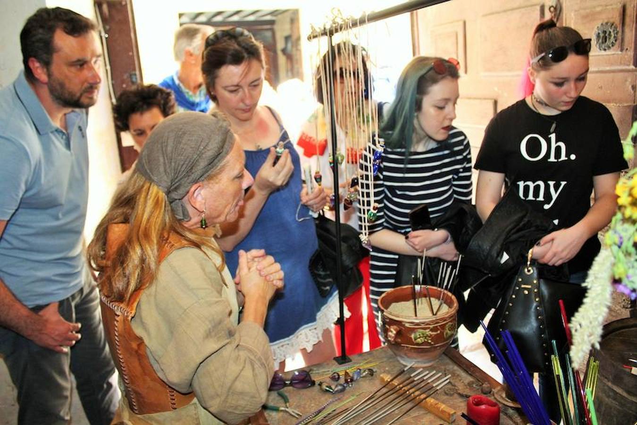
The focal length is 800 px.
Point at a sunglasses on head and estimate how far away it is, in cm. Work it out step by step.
Position in the image: (564, 51)
Edges: (531, 61), (590, 44)
Apparent size = sqrt((590 - 531)**2 + (61 - 44)**2) = 61 px
Real size ~ 16.4 cm
Depth = focal length * real size / apparent size = 800 * 16.4 / 61 = 215.1 cm
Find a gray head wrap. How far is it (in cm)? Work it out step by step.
Position in the image: (184, 154)
Edges: (158, 186), (217, 116)
Apparent size = sqrt((217 - 158)**2 + (186 - 116)**2) = 92 px
Real size ~ 18.3 cm
Depth = focal length * real size / apparent size = 800 * 18.3 / 92 = 159.1 cm
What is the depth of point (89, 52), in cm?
225.1
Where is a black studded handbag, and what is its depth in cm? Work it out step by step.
Position in the image: (534, 315)
Edges: (524, 364), (532, 248)
Apparent size = sqrt((532 - 524)**2 + (364 - 248)**2) = 116 px
Real size ~ 29.7 cm
Depth = focal length * real size / apparent size = 800 * 29.7 / 116 = 204.8 cm
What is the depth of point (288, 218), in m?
2.273
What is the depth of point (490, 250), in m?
2.103
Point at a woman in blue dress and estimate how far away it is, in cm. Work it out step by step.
Position in the image: (270, 199)
Edges: (227, 30), (313, 362)
Apparent size = sqrt((313 - 227)**2 + (362 - 30)**2) = 343 px
Real size ~ 96.5 cm
Depth = focal length * real size / apparent size = 800 * 96.5 / 343 = 225.1 cm
